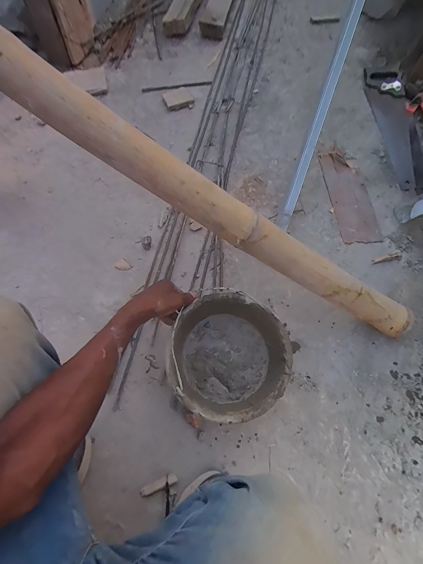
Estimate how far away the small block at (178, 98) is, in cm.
105.8
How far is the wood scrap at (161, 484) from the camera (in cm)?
60.6
